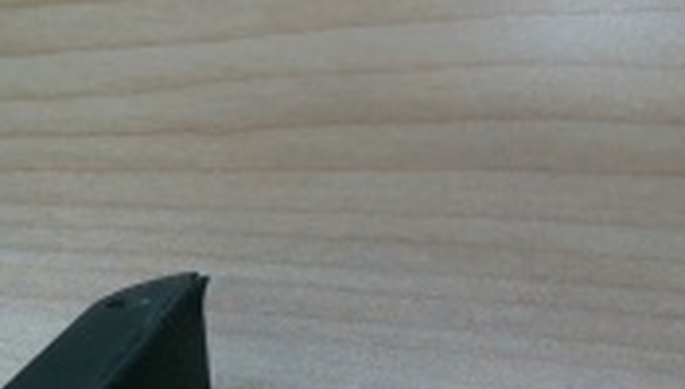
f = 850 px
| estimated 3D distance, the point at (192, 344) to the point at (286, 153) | 5.0 cm |
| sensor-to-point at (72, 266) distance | 12.5 cm |
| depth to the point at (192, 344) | 8.9 cm |
